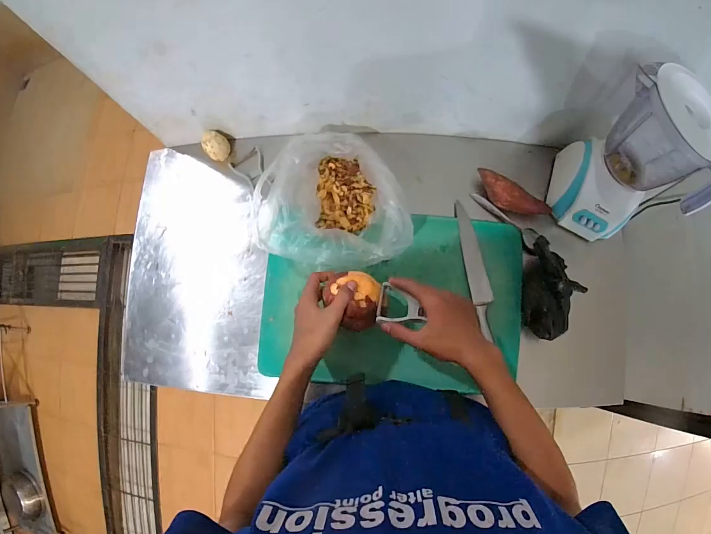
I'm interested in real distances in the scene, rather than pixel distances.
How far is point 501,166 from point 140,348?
812 millimetres

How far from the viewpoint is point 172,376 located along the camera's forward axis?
2.162 feet

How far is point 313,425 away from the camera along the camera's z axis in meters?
0.46

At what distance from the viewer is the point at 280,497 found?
0.875 ft

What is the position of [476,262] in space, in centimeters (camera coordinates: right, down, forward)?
(20.9, -1.0, 65.7)

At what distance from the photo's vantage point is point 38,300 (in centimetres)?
167.1

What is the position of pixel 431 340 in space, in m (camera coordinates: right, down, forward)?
(0.105, 0.098, 0.519)

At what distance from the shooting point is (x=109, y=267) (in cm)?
155.2

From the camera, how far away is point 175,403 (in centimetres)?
141.3

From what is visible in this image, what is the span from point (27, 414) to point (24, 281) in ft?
2.74

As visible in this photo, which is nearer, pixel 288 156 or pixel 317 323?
pixel 317 323

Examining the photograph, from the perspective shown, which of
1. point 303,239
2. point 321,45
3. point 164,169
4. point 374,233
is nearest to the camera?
point 321,45

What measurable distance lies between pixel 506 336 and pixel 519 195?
25.2cm

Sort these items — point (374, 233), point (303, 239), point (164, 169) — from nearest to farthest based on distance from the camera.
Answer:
point (303, 239)
point (374, 233)
point (164, 169)

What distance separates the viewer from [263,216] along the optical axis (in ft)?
1.95

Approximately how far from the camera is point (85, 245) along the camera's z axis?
170.0cm

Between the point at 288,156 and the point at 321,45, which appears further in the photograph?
the point at 288,156

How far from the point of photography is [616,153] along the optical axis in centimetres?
62.3

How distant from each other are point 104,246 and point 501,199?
175.5cm

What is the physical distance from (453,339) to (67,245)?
6.866 feet

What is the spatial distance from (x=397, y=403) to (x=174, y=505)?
4.649 ft

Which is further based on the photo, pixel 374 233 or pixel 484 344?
pixel 374 233

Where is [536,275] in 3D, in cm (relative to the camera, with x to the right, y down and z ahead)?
(31.2, 0.9, 62.2)
